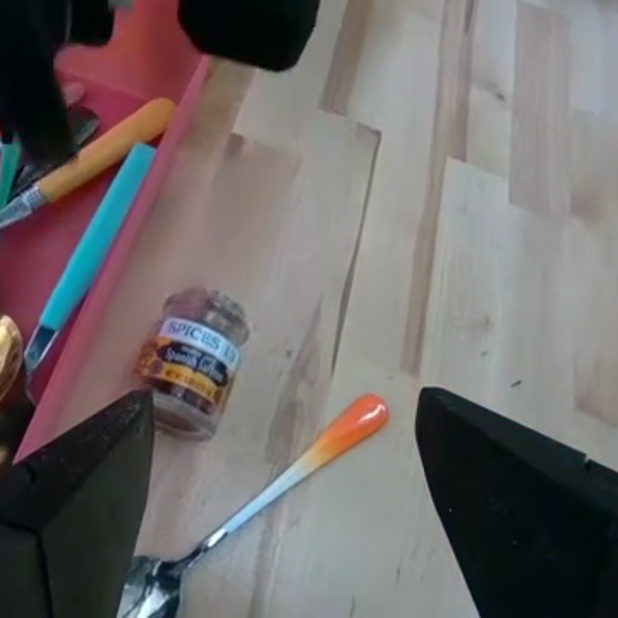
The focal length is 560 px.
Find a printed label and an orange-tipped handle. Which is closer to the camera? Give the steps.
Printed label: pixel (193, 357), depth ≈ 21.6 cm
Orange-tipped handle: pixel (275, 484), depth ≈ 24.0 cm
Comparison: 21.6 < 24.0
Answer: printed label
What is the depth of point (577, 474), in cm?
6.9
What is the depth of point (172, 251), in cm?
28.1
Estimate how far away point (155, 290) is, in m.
0.269
